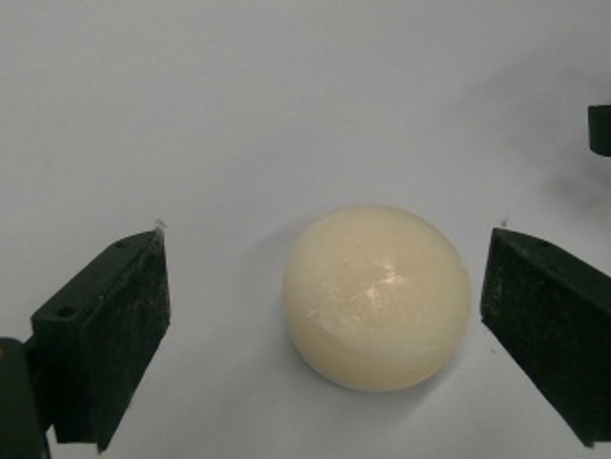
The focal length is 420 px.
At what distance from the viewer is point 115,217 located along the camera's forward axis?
0.19 metres

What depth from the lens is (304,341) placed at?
0.463 feet

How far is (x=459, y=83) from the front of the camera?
0.26 m

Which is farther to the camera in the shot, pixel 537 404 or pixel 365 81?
pixel 365 81

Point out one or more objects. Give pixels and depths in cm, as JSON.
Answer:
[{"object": "soap", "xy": [375, 293], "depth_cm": 13.9}]

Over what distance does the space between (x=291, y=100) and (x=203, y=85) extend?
0.175 feet

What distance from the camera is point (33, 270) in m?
0.17

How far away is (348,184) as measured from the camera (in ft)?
0.69

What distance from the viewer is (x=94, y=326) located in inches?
2.60

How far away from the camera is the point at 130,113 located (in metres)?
0.23

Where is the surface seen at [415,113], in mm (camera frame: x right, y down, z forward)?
(63, -67, 245)

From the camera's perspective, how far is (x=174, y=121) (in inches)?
8.85

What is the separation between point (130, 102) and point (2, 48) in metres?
0.10

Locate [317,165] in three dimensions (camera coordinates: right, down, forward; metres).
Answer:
(0.006, -0.033, 0.215)

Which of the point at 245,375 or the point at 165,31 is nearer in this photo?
the point at 245,375

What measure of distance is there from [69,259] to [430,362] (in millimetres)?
150

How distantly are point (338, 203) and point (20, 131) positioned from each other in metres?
0.17

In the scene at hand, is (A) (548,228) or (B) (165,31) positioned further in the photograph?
(B) (165,31)
